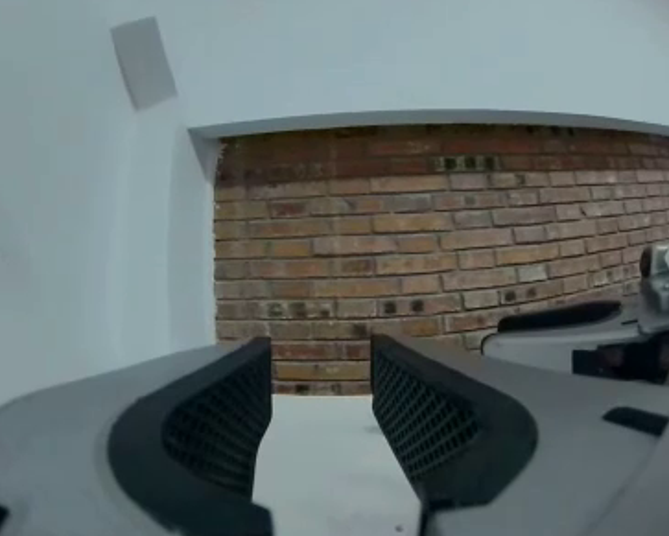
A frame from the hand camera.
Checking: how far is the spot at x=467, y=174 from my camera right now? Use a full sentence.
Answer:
The camera sees the spot at x=467, y=174 at a depth of 0.761 m.
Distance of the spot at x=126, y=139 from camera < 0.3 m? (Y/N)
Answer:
N
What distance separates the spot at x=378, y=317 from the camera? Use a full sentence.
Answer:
The camera is separated from the spot at x=378, y=317 by 0.786 m.
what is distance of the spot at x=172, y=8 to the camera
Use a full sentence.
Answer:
The spot at x=172, y=8 appears at a camera distance of 0.464 m.
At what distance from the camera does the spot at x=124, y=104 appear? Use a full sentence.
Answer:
The spot at x=124, y=104 appears at a camera distance of 0.532 m.
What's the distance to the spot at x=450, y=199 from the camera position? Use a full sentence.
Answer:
The distance between the lens and the spot at x=450, y=199 is 0.767 m.
